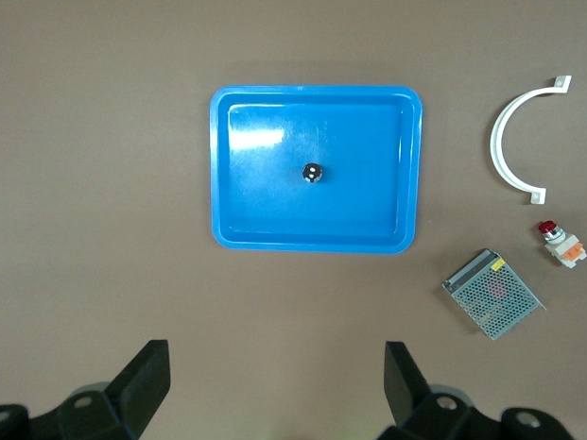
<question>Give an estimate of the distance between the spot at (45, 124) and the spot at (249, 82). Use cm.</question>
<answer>36.2 cm.</answer>
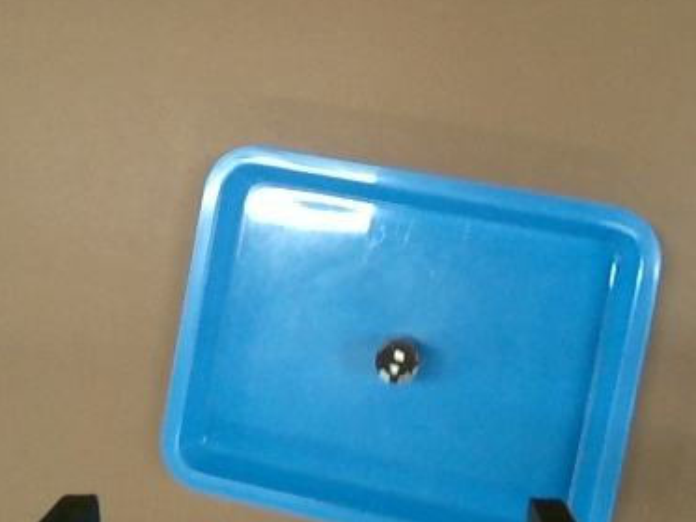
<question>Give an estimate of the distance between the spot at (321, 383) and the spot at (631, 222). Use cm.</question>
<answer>25.4 cm.</answer>
